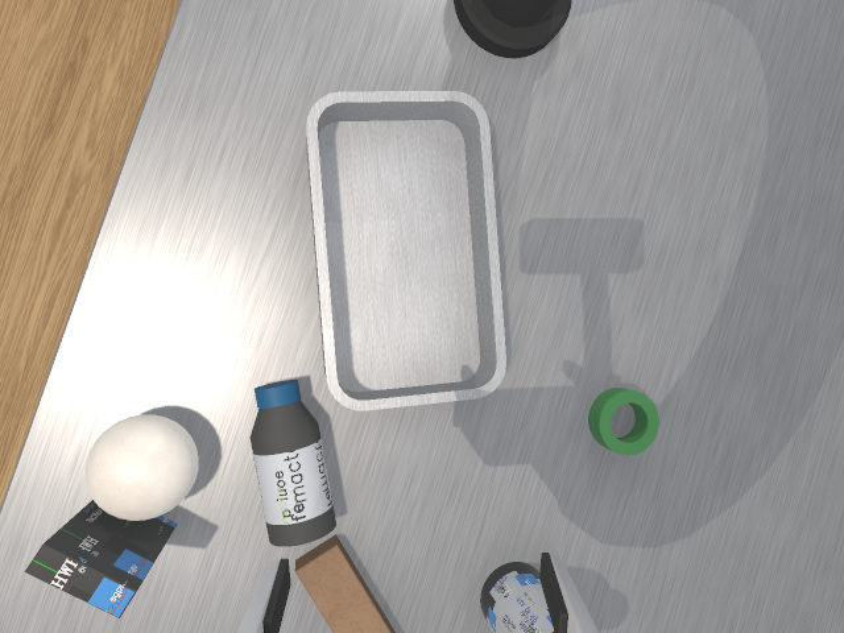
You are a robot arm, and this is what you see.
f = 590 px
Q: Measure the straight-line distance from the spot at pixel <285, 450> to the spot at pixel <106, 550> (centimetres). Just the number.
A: 11.4
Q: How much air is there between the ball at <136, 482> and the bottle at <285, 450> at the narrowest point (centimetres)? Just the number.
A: 3.4
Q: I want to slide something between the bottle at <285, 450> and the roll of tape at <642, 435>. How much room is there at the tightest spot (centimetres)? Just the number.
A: 21.1
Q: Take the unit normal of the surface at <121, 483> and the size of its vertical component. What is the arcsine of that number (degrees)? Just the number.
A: 83
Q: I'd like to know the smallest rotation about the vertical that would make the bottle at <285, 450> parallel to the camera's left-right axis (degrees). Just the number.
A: 80
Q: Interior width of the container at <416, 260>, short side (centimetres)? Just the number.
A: 11.1
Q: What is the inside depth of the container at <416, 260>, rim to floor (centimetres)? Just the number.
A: 4.1
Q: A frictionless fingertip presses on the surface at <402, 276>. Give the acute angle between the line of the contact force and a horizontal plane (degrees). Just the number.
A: 90
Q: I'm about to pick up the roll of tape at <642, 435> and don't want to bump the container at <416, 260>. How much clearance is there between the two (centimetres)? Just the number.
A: 9.6
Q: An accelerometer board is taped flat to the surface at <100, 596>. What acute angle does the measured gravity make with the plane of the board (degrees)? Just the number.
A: 90
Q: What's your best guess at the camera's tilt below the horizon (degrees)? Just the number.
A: 79
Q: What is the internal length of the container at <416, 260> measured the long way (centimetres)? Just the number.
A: 19.9
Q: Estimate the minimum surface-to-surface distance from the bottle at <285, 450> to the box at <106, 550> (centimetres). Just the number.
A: 6.2
